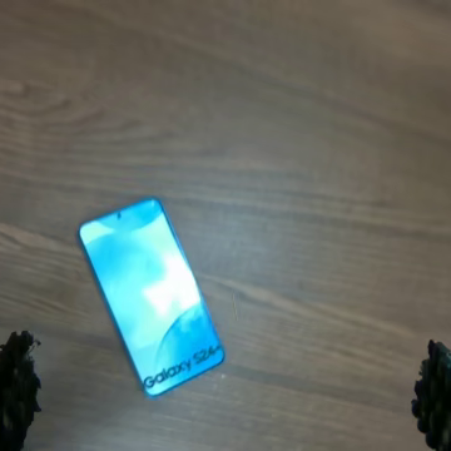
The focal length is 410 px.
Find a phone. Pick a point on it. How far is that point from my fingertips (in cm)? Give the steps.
Where the fingertips would meet: pixel (228, 370), depth ≈ 9.5 cm
Phone: pixel (129, 242), depth ≈ 34.8 cm
Ahead = object depth − fingertip depth = 34.8 − 9.5 = 25.3 cm
Right of the fingertips ≈ -8.7 cm
Down from the fingertips ≈ -2.0 cm
Distance = √(ahead² + right² + down²) = √(25.3² + (-8.7)² + (-2.0)²) = 26.8 cm
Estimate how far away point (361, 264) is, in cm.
41.0
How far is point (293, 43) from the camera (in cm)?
42.6
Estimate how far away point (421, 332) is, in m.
0.417
